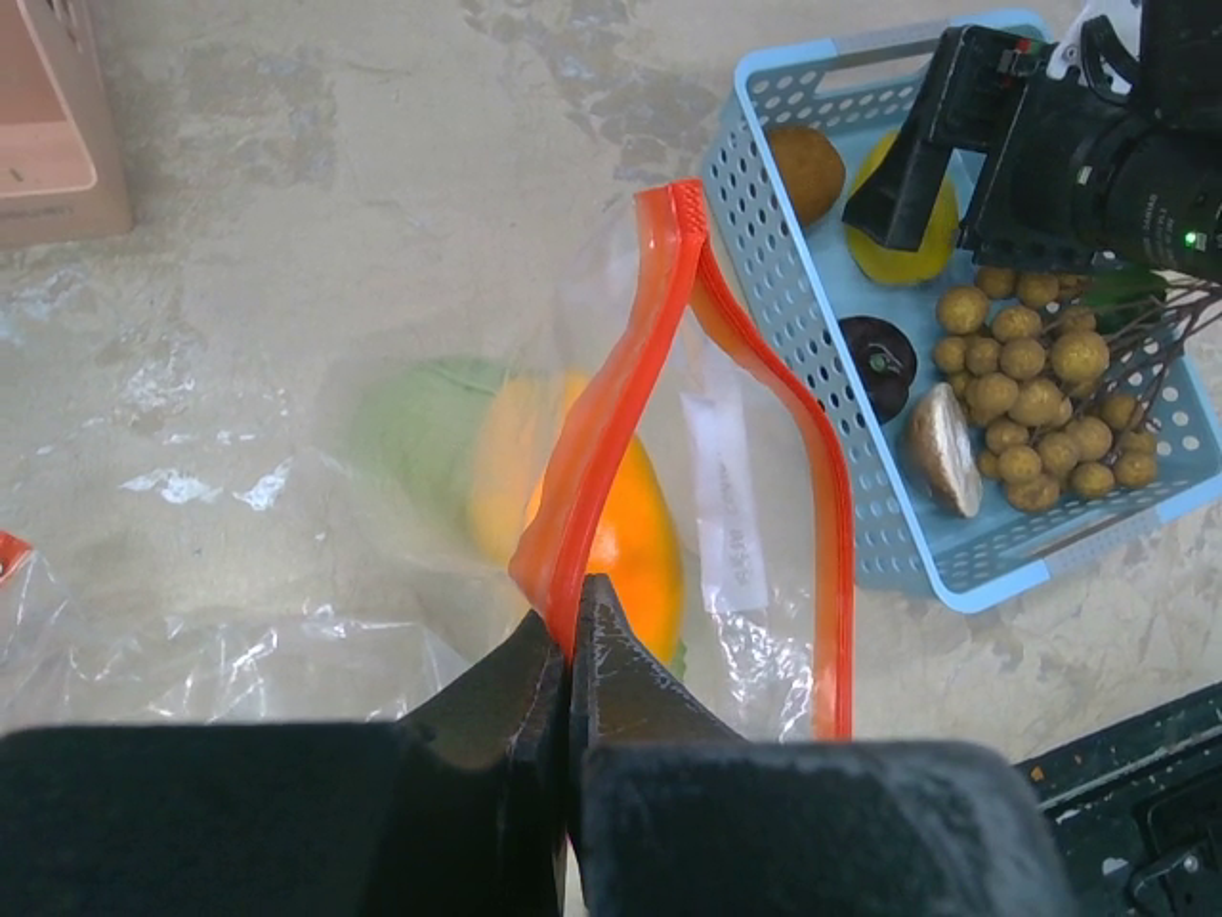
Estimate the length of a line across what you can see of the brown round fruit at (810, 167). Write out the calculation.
Real size ≈ 5.1 cm
Endpoints: (796, 127), (826, 211)
Apparent size = √((826 - 796)² + (211 - 127)²) = 89 px
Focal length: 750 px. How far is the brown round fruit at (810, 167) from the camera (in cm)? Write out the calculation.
Depth = focal length · real size / apparent size = 750 · 5.1 / 89 = 43.0 cm
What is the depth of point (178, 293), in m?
0.363
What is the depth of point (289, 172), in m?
0.386
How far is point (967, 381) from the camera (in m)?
0.422
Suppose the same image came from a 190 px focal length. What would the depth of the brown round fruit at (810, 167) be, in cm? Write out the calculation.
Depth = focal length · real size / apparent size = 190 · 5.1 / 89 = 10.9 cm
